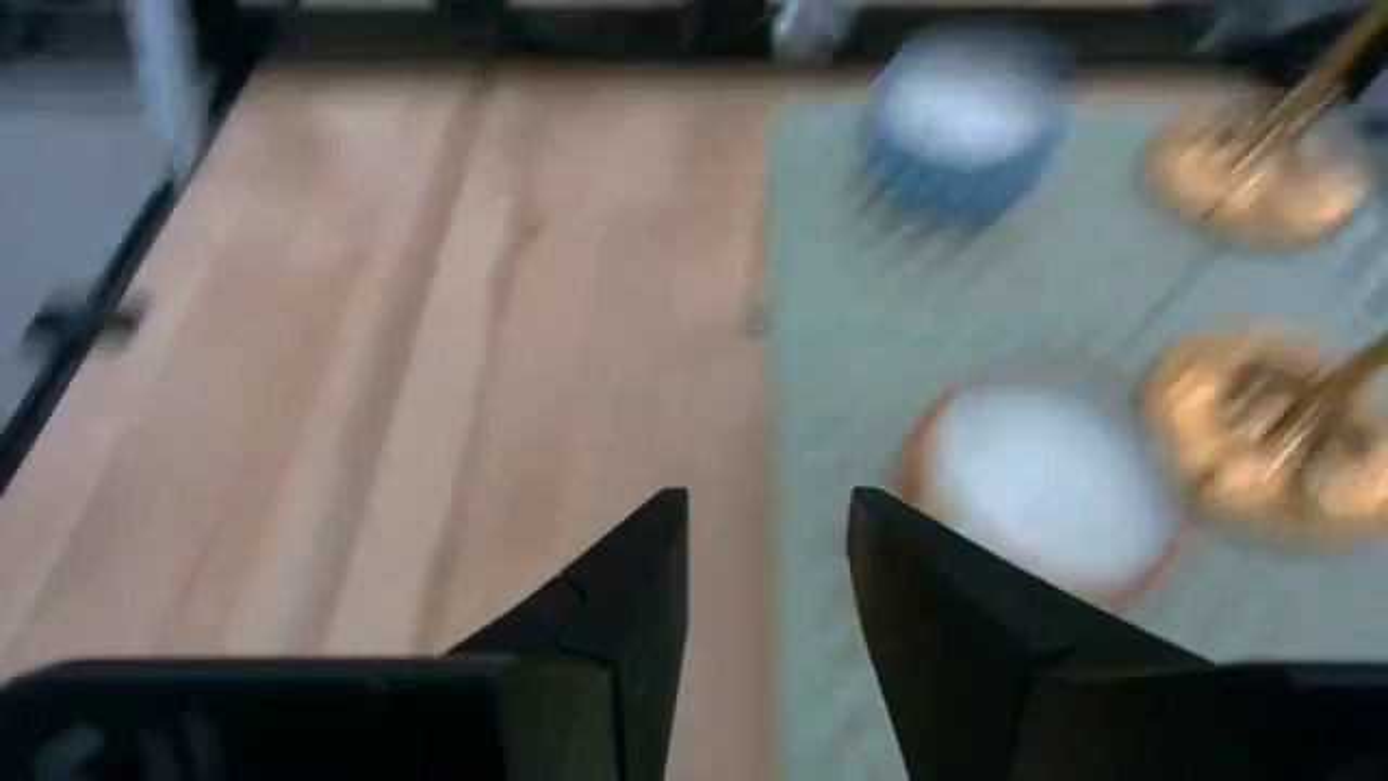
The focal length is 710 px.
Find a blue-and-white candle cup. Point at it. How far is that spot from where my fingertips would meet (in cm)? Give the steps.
Where the fingertips would meet: pixel (764, 515), depth ≈ 10.9 cm
Blue-and-white candle cup: pixel (970, 90), depth ≈ 22.7 cm
Ahead = object depth - fingertip depth = 22.7 - 10.9 = 11.8 cm
Right of the fingertips ≈ 7.8 cm
Down from the fingertips ≈ -11.8 cm
Total distance = √(ahead² + right² + down²) = √(11.8² + 7.8² + (-11.8)²) = 18.4 cm
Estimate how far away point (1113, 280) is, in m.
0.230
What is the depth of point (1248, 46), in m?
0.476
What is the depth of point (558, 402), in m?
0.369
